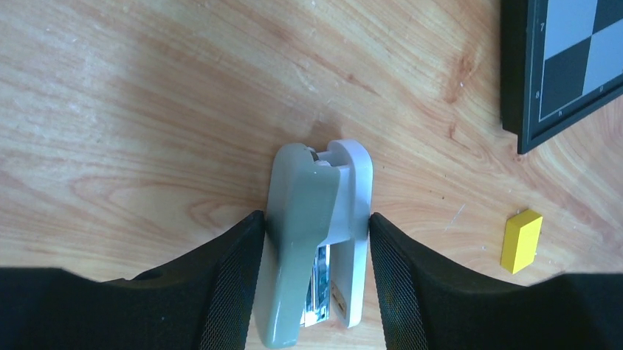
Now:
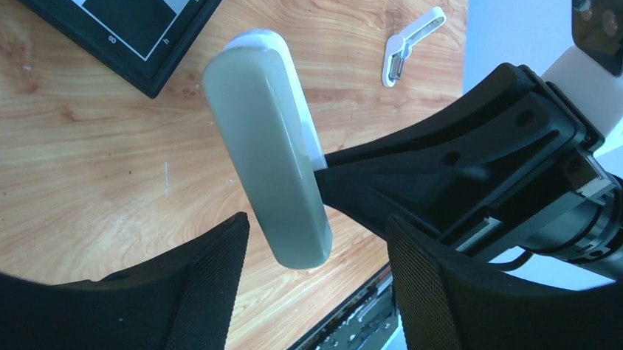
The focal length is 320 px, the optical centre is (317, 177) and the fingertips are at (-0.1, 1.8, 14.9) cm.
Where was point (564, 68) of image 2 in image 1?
out of view
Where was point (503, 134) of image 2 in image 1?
out of view
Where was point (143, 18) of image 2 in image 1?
[567, 88]
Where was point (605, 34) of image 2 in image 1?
out of view
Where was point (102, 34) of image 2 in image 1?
[536, 87]
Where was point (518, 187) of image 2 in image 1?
out of view
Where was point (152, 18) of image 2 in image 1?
[569, 92]
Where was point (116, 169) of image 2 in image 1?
[439, 189]
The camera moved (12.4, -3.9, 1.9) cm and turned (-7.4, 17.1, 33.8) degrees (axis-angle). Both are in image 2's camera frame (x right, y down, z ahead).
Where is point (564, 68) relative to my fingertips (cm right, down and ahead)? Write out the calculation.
Same point in image 1: out of view, so can't triangulate
Depth ≈ 15.4 cm
Right of the camera ≈ 12.1 cm
Down from the camera ≈ -5.3 cm
From the fingertips = (right, down, depth) - fingertips = (12.1, -5.3, 15.4) - (-0.1, 1.8, 14.9) = (12.2, -7.1, 0.5) cm
Would the fingertips close on that exact spot? no
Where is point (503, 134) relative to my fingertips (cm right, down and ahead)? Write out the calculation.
Same point in image 1: out of view, so can't triangulate
Depth ≈ 13.3 cm
Right of the camera = (x - centre x) · depth / focal length = (503 - 317) · 13.3 / 320 = 7.7 cm
Down from the camera = (y - centre y) · depth / focal length = (134 - 177) · 13.3 / 320 = -1.8 cm
From the fingertips = (right, down, depth) - fingertips = (7.7, -1.8, 13.3) - (-0.1, 1.8, 14.9) = (7.8, -3.6, -1.6) cm
Would the fingertips close on that exact spot? no
